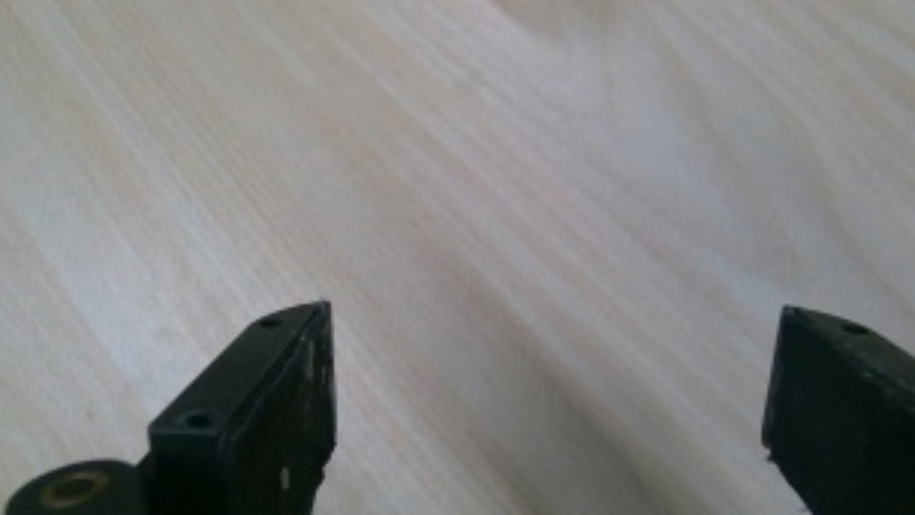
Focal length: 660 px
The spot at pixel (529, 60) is 0in above the tabletop.
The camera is 6in above the tabletop.
